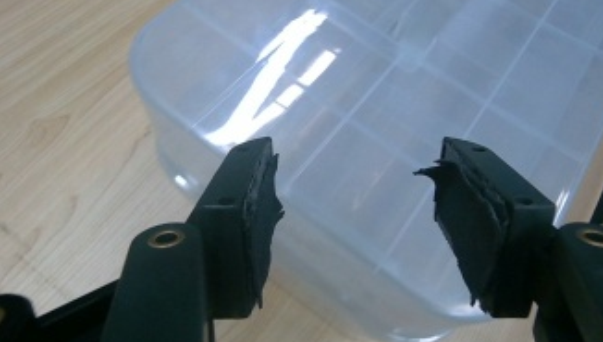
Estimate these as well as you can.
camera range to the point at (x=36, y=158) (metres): 0.338
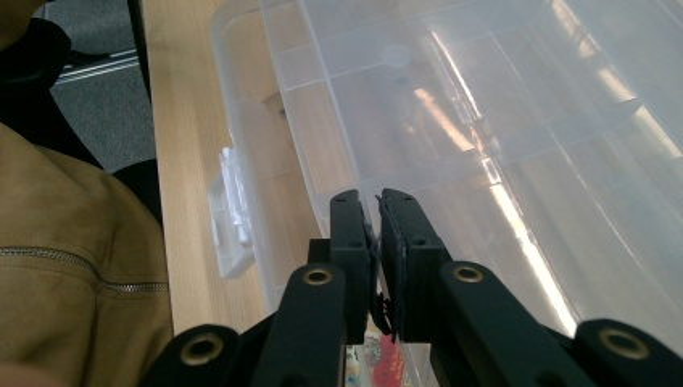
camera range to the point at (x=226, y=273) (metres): 0.218
